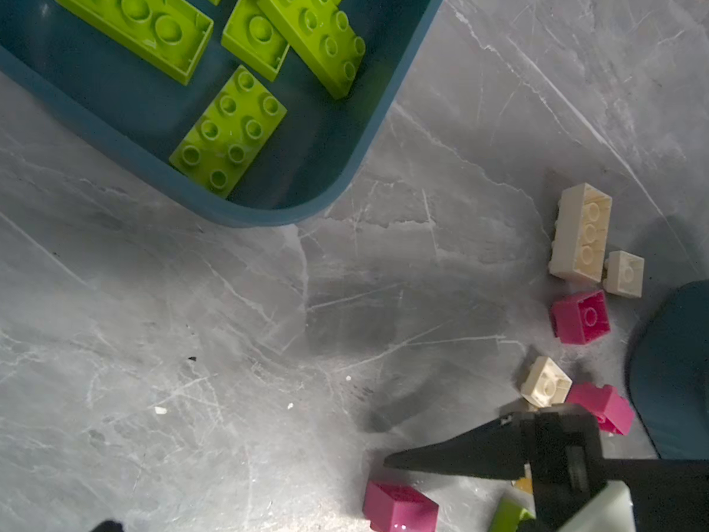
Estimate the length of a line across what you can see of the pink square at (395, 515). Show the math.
True span: about 4.3 cm
Opposite edges: (363, 511), (437, 521)
Span in pixels = sqrt((437 - 363)^2 + (521 - 511)^2) = 75 px
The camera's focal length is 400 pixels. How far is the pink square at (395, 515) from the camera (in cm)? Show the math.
Distance = focal length * true span / span in pixels = 400 * 4.3 / 75 = 22.9 cm
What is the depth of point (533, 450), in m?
0.184
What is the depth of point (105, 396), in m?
0.194
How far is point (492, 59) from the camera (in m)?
0.290
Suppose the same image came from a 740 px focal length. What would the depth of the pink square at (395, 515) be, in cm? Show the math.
Distance = focal length * true span / span in pixels = 740 * 4.3 / 75 = 42.4 cm
